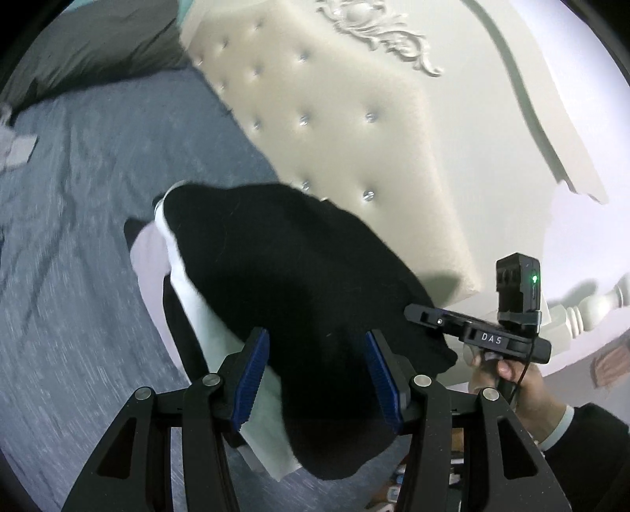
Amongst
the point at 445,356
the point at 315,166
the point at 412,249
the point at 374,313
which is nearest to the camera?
the point at 374,313

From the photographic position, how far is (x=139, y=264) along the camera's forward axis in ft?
0.817

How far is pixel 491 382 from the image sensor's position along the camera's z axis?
0.593 ft

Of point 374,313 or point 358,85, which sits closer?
point 374,313

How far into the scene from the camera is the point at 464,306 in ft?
1.274

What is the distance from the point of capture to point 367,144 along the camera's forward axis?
36.6 cm

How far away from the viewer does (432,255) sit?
378mm

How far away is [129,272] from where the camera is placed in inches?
10.54

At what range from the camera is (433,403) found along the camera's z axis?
0.060 m

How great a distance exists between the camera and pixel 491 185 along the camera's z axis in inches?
11.17

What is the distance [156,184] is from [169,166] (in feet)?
0.171

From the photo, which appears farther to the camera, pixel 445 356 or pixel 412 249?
pixel 412 249

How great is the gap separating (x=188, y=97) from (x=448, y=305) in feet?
2.552

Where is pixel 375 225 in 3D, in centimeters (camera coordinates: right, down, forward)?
(10.8, -7.2, 42.1)

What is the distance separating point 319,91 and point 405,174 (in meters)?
0.225

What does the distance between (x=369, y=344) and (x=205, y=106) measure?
0.644m

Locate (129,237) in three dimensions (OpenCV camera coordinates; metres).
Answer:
(-0.254, -0.038, 0.258)

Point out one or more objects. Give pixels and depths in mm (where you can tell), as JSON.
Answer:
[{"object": "cream tufted headboard", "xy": [354, 130], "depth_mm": 367}, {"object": "folded black fleece garment", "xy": [299, 275]}, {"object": "blue-grey bed", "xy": [79, 244]}]
